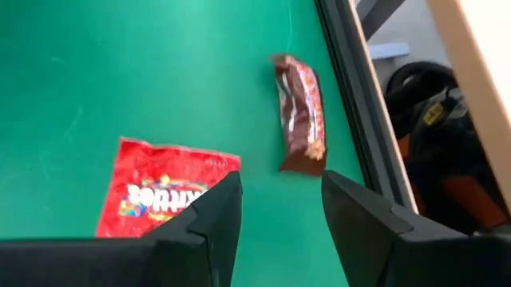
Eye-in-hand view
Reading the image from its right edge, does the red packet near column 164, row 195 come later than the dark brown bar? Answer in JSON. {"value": "yes"}
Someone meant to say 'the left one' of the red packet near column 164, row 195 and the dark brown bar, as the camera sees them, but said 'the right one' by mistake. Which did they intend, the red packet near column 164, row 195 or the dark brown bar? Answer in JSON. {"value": "the red packet"}
